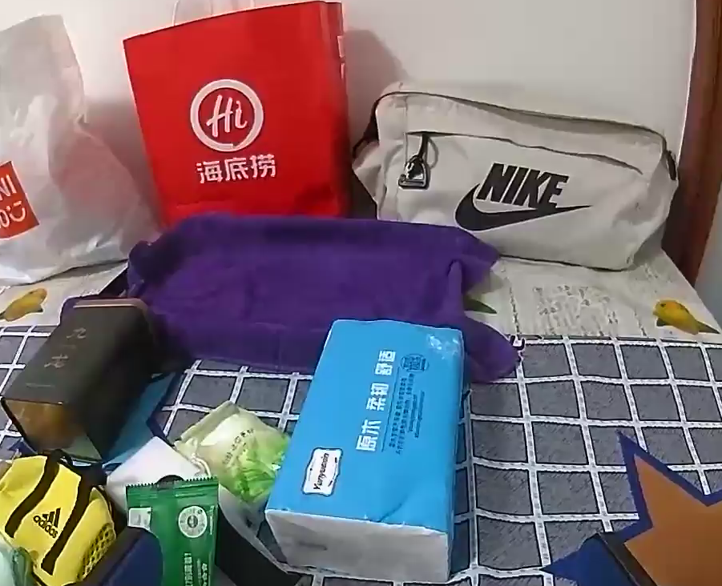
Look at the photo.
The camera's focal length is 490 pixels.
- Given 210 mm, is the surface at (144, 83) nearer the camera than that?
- nope
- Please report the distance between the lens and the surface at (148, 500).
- 225 mm
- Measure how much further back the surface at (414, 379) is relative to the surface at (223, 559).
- 60 mm
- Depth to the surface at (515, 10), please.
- 541 mm
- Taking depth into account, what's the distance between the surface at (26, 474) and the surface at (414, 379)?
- 255 mm
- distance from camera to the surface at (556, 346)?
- 370 mm
